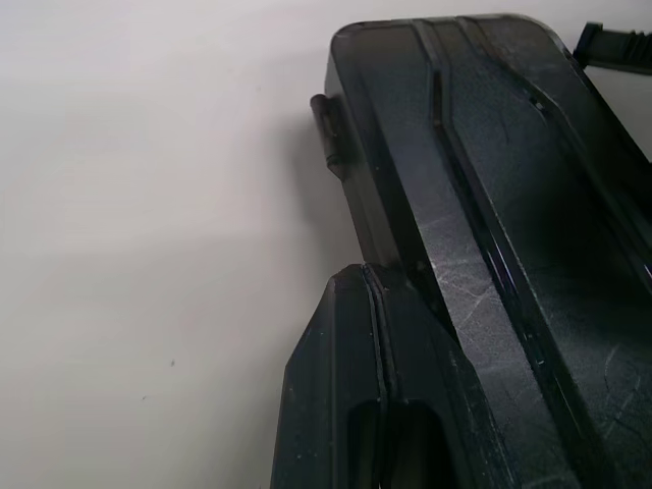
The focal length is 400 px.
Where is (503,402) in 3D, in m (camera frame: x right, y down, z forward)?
(0.033, 0.029, 0.074)

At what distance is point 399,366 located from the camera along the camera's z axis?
6.1 centimetres

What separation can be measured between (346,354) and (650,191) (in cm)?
9.1

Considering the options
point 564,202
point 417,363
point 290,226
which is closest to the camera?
point 417,363

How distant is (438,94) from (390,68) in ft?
0.05

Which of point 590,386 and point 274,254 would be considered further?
point 274,254

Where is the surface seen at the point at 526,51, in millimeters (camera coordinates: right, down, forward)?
(60, -59, 119)

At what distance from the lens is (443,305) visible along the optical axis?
0.08m

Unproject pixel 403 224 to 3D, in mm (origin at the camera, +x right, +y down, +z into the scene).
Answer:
(18, -5, 91)

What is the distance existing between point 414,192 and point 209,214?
6.0 cm

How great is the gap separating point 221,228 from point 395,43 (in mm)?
74

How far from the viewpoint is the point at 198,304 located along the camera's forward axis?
0.10 metres

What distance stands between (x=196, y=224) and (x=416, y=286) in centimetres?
6.6

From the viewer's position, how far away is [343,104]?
0.11 m

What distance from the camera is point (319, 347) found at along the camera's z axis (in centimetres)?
6.5

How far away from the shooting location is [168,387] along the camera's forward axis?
3.74 inches

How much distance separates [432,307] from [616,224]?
0.169ft

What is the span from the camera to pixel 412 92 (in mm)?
108

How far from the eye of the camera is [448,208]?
92 mm

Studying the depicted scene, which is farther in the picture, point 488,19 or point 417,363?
point 488,19

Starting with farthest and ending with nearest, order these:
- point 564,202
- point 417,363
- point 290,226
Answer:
point 290,226, point 564,202, point 417,363

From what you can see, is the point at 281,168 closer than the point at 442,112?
No

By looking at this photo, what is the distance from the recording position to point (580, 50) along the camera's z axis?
0.463 ft
